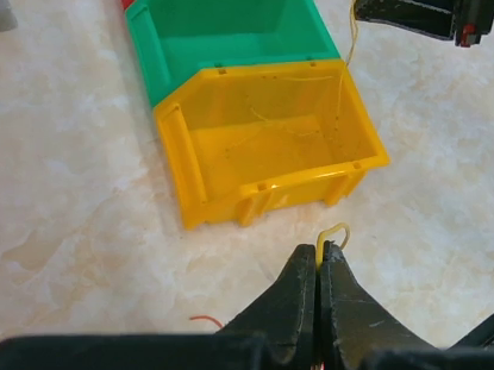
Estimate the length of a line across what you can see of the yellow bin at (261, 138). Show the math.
Real size ≈ 17.9 cm
Opposite edges: (169, 160), (365, 113)
Size in pixels = √((365 - 169)² + (160 - 113)²) = 202 px
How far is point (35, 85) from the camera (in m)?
0.43
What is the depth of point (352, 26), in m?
0.60
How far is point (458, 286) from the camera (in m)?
0.47
